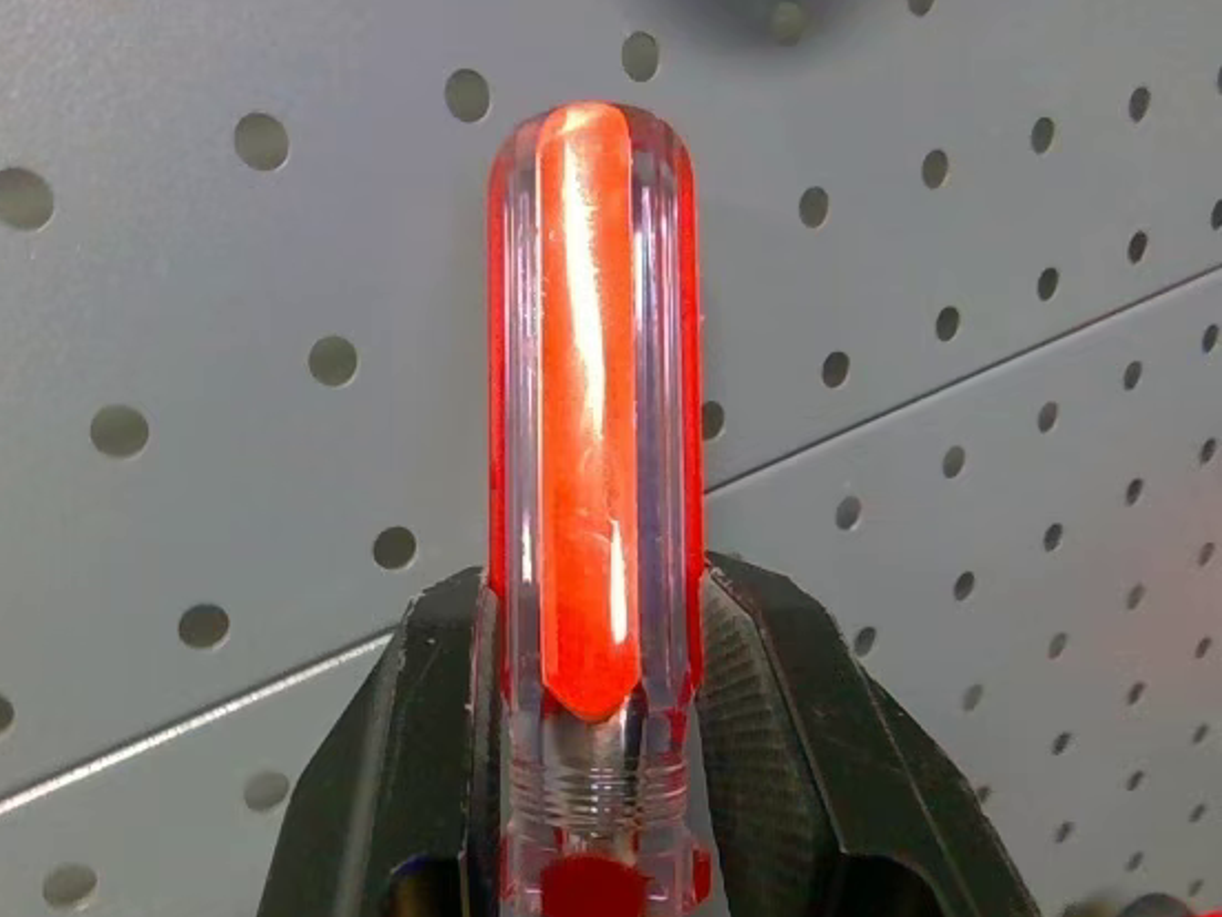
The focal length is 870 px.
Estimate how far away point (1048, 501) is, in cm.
16.4
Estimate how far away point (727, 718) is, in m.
0.085
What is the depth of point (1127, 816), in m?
0.202
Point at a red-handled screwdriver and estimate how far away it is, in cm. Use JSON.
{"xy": [585, 483], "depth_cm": 8.8}
